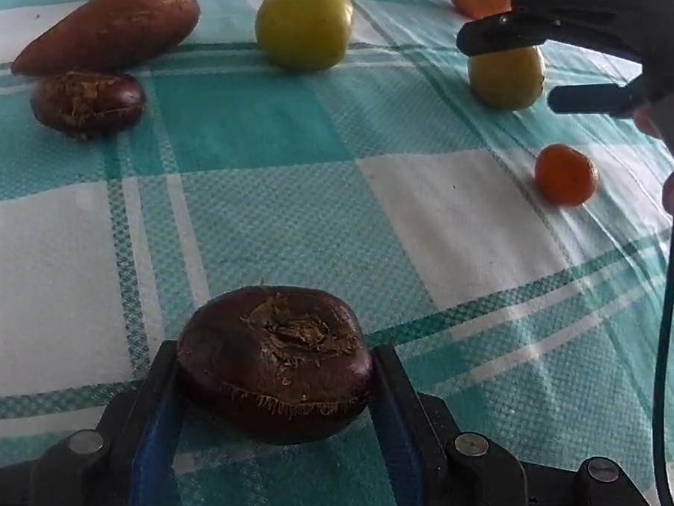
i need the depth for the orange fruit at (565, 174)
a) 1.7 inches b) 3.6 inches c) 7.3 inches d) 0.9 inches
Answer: c
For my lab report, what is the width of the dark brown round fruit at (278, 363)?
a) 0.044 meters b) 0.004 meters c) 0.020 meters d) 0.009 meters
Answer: a
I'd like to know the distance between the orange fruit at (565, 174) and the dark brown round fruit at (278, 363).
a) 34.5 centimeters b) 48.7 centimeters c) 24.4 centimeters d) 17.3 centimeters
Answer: d
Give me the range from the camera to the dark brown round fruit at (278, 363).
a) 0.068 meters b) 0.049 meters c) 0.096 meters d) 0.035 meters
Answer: c
